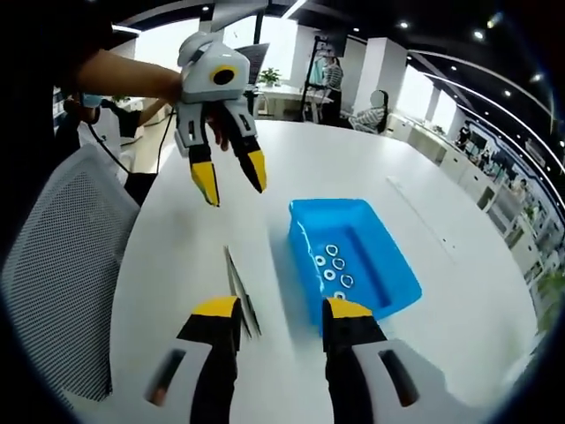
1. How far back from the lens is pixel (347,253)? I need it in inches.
9.9 inches
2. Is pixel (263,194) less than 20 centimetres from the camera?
no
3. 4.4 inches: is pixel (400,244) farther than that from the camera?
yes
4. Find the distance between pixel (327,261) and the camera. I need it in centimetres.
23.9 centimetres
